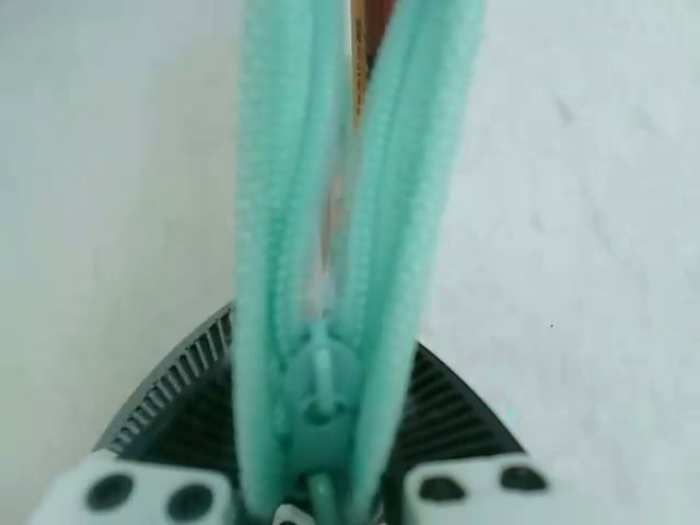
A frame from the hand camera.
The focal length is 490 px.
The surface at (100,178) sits 32 centimetres from the camera.
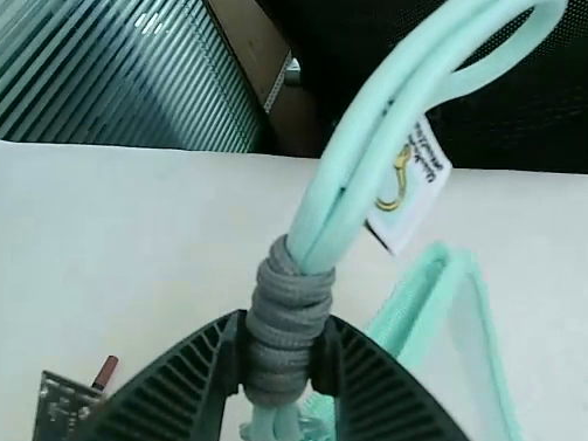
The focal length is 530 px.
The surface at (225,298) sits 43 centimetres from the camera.
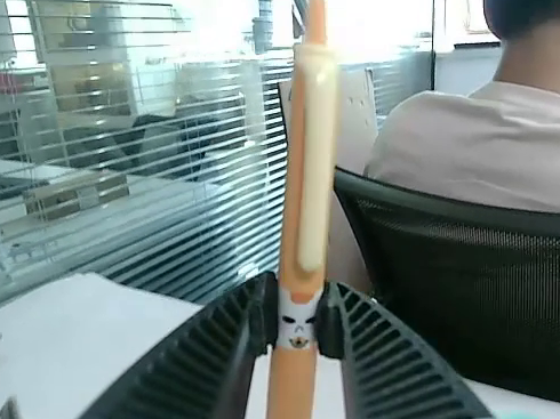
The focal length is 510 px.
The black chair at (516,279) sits 48 centimetres from the camera.
